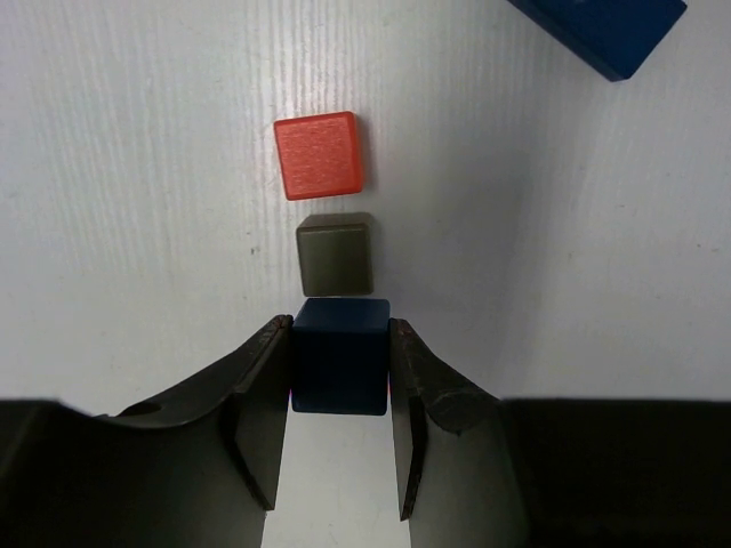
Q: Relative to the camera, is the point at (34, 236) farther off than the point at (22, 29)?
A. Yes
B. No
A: A
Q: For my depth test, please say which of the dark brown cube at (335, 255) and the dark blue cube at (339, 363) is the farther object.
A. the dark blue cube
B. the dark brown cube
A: B
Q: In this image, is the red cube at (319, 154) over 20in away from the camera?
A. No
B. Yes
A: A
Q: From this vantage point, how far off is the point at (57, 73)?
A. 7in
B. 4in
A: A
